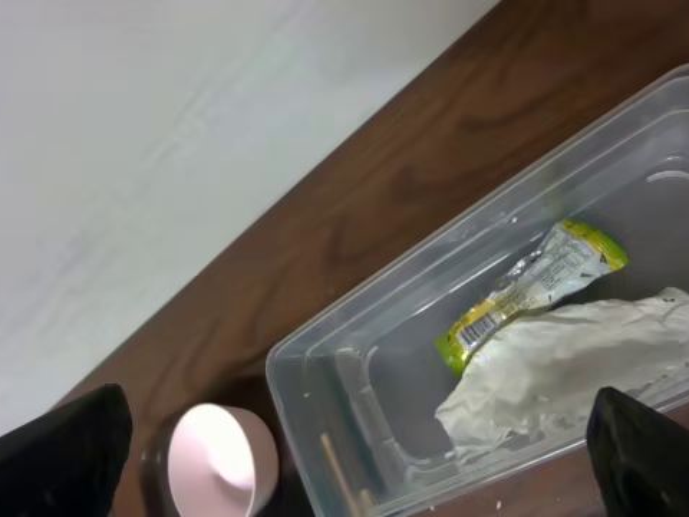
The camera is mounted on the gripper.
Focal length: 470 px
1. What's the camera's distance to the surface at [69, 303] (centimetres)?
49.7 cm
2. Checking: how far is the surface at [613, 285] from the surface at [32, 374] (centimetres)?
66.0 cm
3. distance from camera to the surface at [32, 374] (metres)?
0.598 m
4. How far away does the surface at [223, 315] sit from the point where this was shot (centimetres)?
51.6 cm
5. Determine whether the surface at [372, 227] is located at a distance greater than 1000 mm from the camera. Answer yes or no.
no
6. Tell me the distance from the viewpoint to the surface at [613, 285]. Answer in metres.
0.304 m
